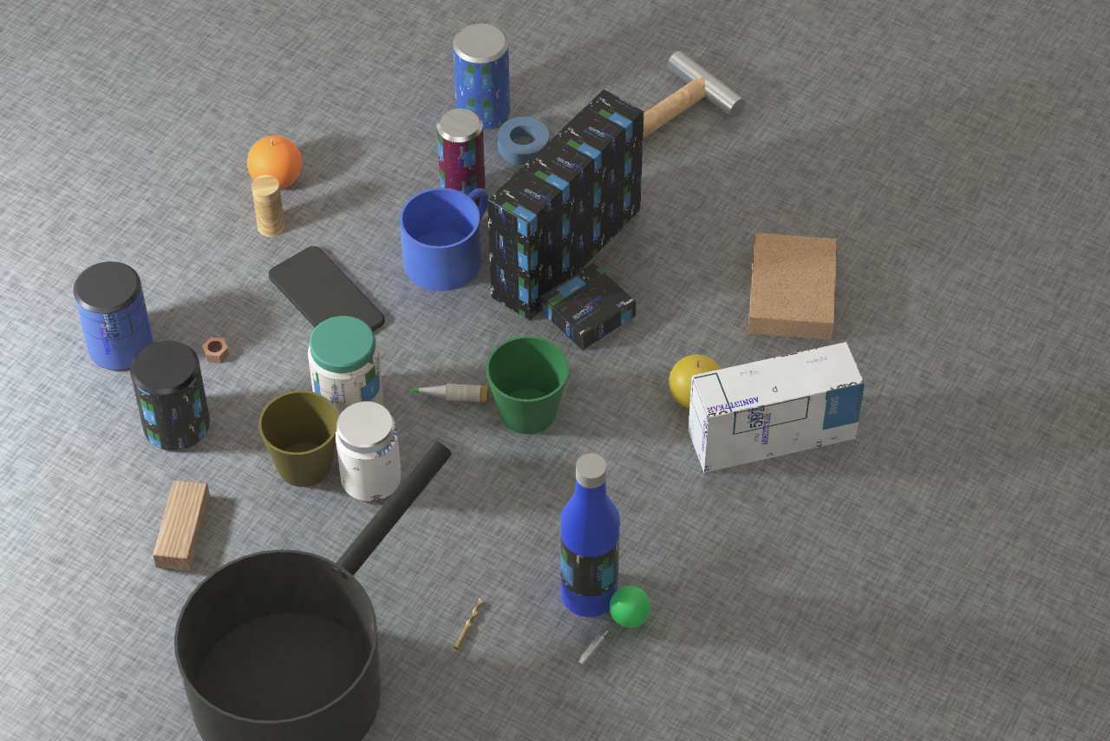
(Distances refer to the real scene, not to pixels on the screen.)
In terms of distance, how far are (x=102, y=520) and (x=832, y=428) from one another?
79.6 centimetres

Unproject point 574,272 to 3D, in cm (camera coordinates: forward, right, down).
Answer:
(285.6, 2.3, -11.4)

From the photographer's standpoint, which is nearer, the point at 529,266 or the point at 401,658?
the point at 401,658

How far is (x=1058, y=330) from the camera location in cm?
281.3

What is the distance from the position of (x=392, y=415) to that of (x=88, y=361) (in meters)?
0.354

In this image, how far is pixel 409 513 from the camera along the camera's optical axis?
2662 millimetres

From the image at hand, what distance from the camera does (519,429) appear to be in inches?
107.07

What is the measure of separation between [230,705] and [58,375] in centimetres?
48.4

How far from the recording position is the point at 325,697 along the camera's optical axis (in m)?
2.519

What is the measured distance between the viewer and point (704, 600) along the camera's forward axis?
2594 millimetres

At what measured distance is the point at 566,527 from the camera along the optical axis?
247.7 centimetres

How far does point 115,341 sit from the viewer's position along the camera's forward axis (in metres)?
2.736

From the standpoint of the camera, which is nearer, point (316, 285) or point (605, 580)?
point (605, 580)

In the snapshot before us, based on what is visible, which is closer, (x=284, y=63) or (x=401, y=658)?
(x=401, y=658)

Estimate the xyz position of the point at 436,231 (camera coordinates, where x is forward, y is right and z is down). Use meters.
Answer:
(2.900, -0.139, -0.163)

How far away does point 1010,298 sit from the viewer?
2.841 m

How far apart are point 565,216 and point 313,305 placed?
1.025 feet
